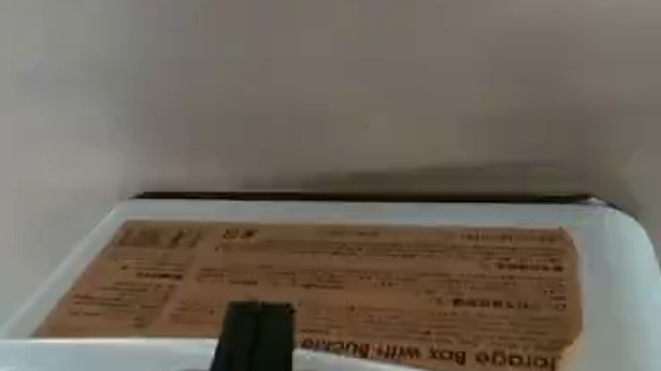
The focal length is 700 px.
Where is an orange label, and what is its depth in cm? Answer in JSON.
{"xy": [477, 301], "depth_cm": 19.1}
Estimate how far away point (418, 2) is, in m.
0.211
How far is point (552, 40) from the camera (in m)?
0.206
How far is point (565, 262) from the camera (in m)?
0.201
